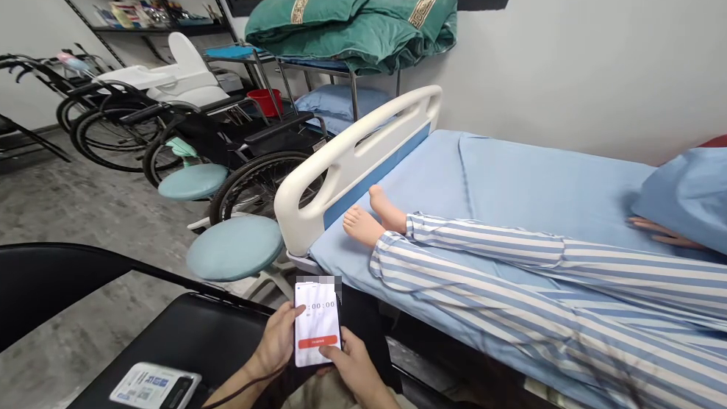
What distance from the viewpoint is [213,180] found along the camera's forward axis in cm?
96.9

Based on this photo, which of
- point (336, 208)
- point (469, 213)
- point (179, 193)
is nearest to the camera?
point (336, 208)

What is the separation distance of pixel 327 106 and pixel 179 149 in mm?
887

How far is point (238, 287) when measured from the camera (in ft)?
3.471

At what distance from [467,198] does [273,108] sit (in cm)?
162.3

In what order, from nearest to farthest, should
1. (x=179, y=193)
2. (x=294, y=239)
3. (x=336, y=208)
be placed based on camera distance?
1. (x=294, y=239)
2. (x=336, y=208)
3. (x=179, y=193)

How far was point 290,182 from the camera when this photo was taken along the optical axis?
427mm

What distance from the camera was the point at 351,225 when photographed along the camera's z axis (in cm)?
46.6

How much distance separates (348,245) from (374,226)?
0.115 meters

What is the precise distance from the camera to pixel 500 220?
63.8cm

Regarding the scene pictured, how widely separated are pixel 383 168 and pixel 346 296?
0.490 m

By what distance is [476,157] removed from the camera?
84.0 cm

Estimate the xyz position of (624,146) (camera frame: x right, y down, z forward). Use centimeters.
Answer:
(165.4, -48.5, 144.8)

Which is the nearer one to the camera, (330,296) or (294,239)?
(330,296)

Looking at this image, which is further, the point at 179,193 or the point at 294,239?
the point at 179,193

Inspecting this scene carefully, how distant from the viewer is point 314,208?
51.2cm

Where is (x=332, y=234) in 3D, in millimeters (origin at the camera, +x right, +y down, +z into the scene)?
(-77, 99, 577)

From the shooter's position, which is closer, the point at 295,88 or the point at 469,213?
the point at 469,213

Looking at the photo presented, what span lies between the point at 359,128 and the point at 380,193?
0.197 m

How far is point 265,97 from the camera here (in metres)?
1.626

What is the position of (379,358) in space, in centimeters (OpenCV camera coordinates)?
(3.5, 44.0, 52.1)

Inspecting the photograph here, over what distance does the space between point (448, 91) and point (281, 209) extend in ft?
4.577

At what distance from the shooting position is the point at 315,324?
405 mm
